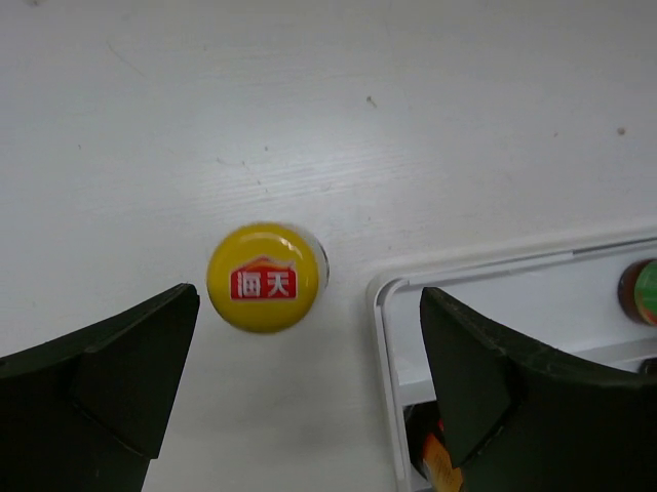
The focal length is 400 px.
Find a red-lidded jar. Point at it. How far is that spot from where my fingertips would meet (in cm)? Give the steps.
Where the fingertips would meet: at (306, 295), depth ≈ 14.9 cm
Red-lidded jar: at (638, 286), depth ≈ 29.4 cm
Forward = object depth - fingertip depth = 29.4 - 14.9 = 14.5 cm
Right of the fingertips ≈ 23.9 cm
Down from the fingertips ≈ 1.0 cm
Total distance = sqrt(forward^2 + right^2 + down^2) = sqrt(14.5^2 + 23.9^2 + 1.0^2) = 28.0 cm
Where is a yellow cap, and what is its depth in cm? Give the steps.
Position in the image: (263, 271)
Opposite edges: (207, 277), (319, 277)
Apparent size = 319 - 207 = 112 px
Physical size ≈ 3.2 cm
Distance from the camera = focal length * physical size / apparent size = 400 * 3.2 / 112 = 11.4 cm
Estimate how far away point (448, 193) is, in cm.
31.3
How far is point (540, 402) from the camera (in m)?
0.065
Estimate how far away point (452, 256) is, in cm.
31.2
